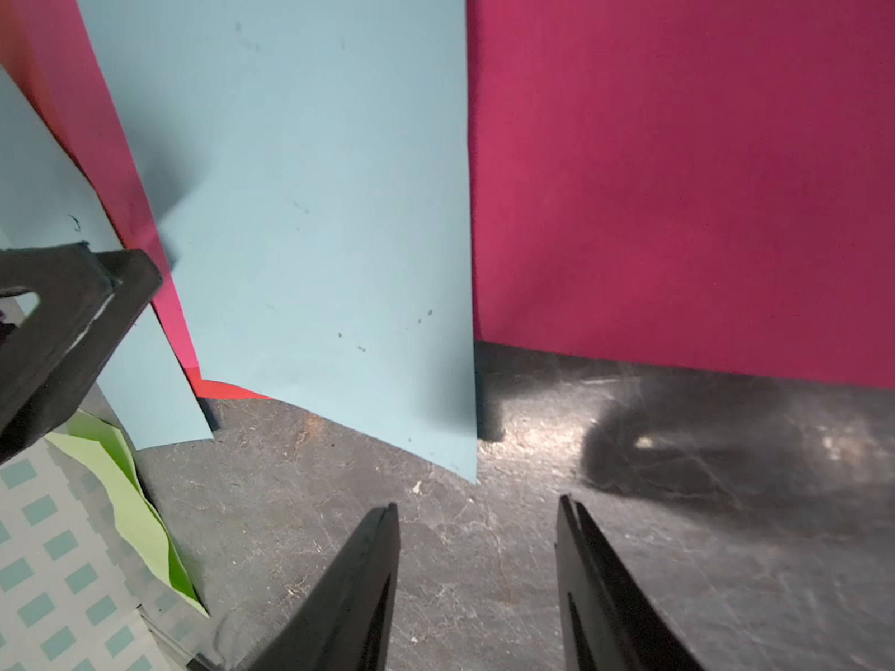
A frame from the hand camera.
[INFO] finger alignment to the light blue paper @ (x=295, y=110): 0.05 metres left and 0.09 metres up.
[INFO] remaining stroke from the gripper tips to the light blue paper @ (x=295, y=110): 0.06 metres.
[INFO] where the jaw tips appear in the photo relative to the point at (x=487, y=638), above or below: Above.
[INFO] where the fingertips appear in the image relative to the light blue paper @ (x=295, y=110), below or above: Below.
